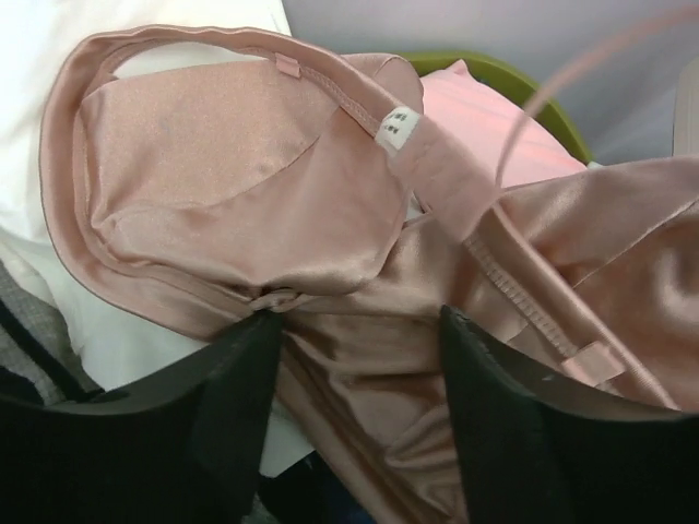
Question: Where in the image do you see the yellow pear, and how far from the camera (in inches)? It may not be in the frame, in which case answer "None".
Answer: None

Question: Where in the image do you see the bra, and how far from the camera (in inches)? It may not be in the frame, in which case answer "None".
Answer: <240, 185>, 5.8 inches

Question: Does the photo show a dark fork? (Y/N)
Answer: N

